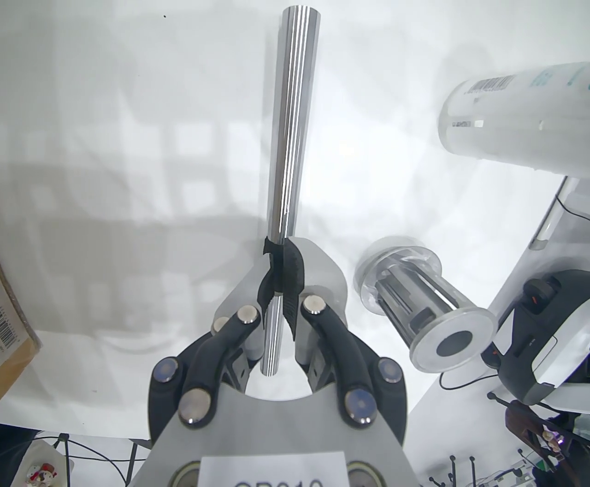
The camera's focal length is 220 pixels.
Operator: What's the range from the camera to pixel (188, 1), in meters? Digits only.
Robot: 0.086
Operator: Which one is less deep in the scene, pixel (253, 156) or pixel (325, 261)?
Robot: pixel (325, 261)
Operator: What distance separates pixel (439, 345) from the camera, in meters? Digits only.
Robot: 0.113
